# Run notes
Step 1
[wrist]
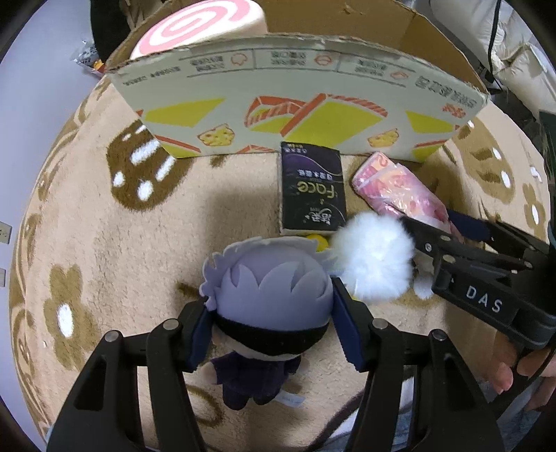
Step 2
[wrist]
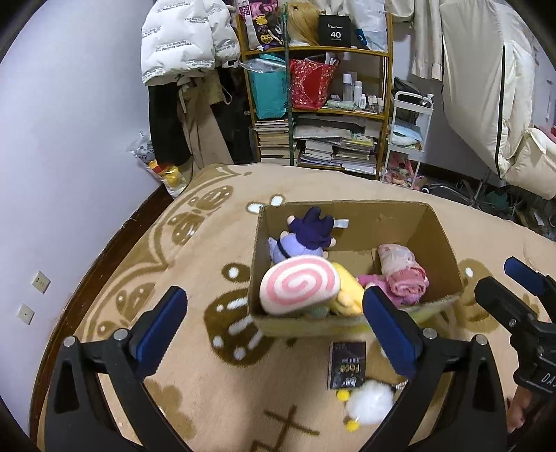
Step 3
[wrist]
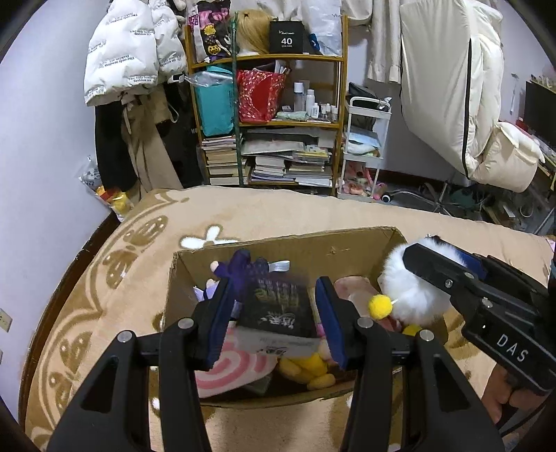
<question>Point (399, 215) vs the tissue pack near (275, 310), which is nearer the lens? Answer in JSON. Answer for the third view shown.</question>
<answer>{"result": "tissue pack near (275, 310)"}</answer>
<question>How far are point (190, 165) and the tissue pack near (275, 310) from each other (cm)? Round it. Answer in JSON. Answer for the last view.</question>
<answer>{"result_cm": 116}</answer>
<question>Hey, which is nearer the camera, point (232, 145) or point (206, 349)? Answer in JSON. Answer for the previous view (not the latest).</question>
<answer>{"result": "point (206, 349)"}</answer>
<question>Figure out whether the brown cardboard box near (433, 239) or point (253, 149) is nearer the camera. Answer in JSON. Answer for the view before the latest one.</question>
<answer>{"result": "brown cardboard box near (433, 239)"}</answer>
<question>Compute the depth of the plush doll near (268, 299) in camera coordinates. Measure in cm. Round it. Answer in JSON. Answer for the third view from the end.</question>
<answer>{"result_cm": 8}</answer>
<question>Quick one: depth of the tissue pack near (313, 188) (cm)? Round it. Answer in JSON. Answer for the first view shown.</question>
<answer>{"result_cm": 14}</answer>
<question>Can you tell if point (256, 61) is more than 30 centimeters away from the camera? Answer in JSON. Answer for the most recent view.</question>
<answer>{"result": true}</answer>
